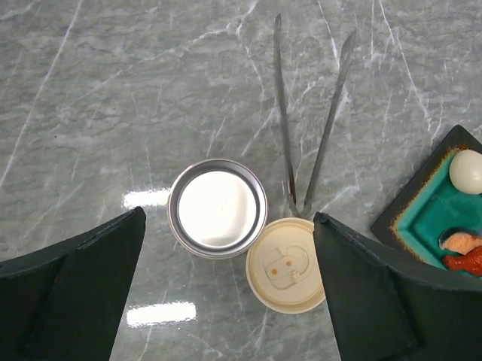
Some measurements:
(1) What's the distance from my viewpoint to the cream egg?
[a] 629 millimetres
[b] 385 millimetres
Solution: b
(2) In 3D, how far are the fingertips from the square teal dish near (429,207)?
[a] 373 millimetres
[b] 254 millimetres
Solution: a
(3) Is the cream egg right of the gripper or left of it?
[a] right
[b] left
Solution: a
